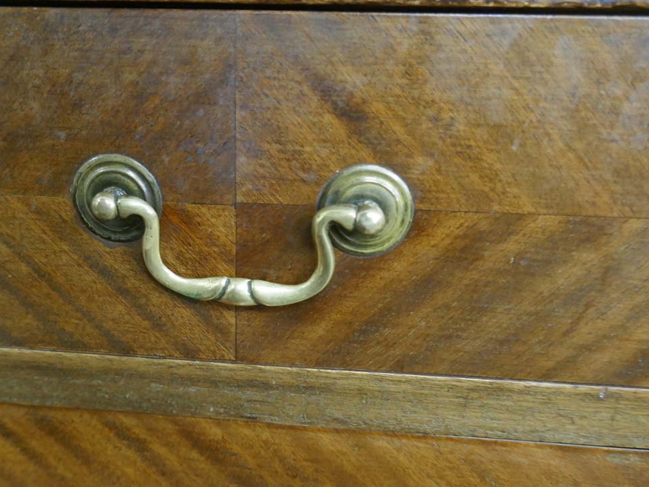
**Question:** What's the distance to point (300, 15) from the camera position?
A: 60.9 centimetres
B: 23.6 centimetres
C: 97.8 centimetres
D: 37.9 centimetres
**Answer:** B: 23.6 centimetres

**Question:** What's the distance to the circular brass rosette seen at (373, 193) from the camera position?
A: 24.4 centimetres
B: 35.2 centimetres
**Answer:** A: 24.4 centimetres

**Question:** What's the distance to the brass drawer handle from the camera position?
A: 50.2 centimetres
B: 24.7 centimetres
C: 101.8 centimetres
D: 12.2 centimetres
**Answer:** B: 24.7 centimetres

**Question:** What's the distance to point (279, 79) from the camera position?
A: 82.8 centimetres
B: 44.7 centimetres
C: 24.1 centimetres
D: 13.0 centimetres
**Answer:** C: 24.1 centimetres

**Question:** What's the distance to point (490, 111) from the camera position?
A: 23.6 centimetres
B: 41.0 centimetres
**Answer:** A: 23.6 centimetres

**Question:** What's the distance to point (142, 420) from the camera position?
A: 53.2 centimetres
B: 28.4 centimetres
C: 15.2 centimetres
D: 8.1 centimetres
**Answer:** B: 28.4 centimetres

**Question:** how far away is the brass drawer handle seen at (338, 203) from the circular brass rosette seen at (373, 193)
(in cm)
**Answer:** 1.2 centimetres

